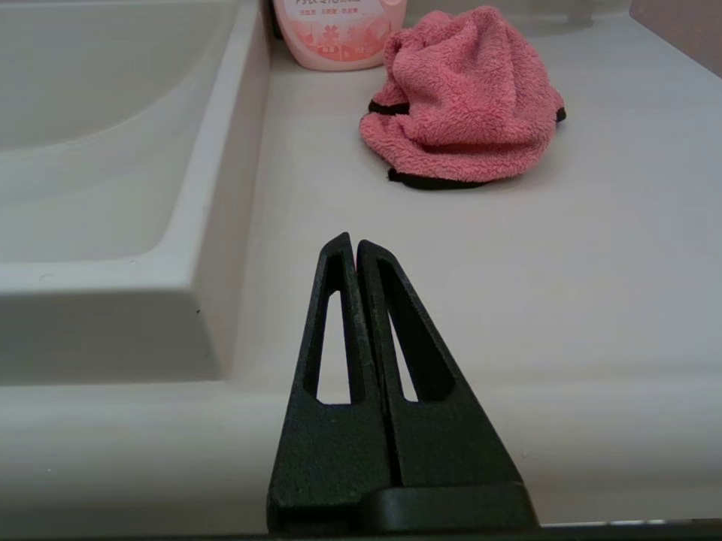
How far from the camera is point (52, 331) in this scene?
179 mm

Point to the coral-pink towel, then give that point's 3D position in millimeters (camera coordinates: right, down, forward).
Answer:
(460, 98), at (57, -101, 289)

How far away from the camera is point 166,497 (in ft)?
0.592

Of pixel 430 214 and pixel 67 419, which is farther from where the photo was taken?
pixel 430 214

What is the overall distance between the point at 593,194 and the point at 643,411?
0.477 feet

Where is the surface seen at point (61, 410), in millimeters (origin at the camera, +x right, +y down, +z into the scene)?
(-123, 58, 189)

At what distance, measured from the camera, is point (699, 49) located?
0.508 metres

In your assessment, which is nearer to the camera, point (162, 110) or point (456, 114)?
point (456, 114)

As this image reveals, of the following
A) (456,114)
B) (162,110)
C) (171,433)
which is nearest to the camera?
(171,433)

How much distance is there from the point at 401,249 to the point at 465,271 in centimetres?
3.6

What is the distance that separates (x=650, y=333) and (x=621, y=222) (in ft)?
0.261

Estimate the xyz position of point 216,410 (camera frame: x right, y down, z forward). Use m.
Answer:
(-0.059, 0.057, 0.193)

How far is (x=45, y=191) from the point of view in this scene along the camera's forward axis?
0.376m

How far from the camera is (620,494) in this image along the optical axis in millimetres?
206

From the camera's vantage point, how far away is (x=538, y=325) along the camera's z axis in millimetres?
236

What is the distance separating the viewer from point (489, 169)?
296mm

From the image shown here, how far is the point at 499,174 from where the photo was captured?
298 millimetres

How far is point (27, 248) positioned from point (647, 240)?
1.286 ft
